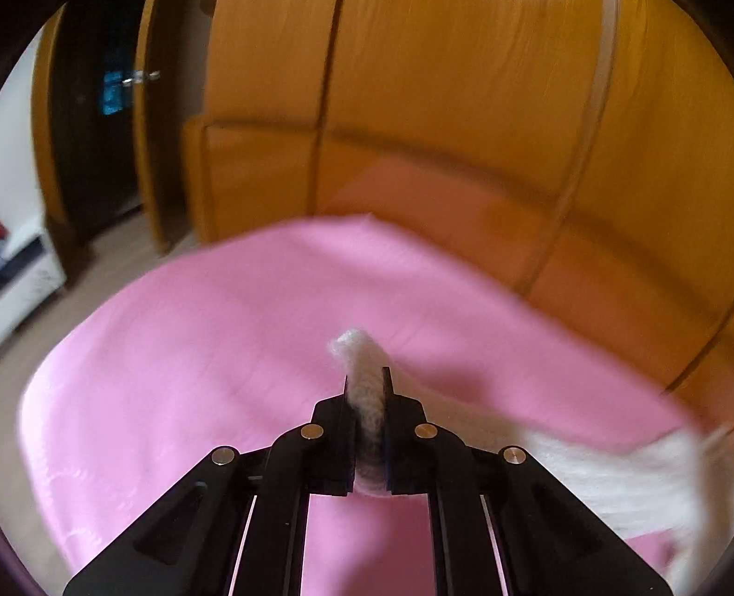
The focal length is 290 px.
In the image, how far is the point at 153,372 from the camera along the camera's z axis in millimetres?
198

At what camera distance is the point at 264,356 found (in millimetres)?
237

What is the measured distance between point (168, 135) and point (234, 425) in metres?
1.478

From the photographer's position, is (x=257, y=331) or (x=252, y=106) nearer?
(x=257, y=331)

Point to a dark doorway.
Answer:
(94, 149)

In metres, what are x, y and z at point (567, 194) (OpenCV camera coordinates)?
(0.273, -0.145, 0.311)

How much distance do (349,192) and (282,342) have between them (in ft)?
1.124

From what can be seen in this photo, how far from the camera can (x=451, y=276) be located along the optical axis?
0.378 m

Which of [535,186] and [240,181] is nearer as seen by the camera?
[535,186]

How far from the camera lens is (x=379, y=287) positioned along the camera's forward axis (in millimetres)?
334

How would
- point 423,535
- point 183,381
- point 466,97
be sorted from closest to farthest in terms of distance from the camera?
point 423,535
point 183,381
point 466,97

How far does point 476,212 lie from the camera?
404 mm

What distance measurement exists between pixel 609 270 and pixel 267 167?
0.668 meters

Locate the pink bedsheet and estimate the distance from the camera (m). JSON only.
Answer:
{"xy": [183, 349], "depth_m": 0.223}

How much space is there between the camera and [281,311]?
28.1 centimetres

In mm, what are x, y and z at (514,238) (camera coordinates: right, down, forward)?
(221, -91, 392)

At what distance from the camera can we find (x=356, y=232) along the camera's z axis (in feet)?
1.397

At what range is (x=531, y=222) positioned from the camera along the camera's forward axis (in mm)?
364

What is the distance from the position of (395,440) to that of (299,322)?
0.212 metres
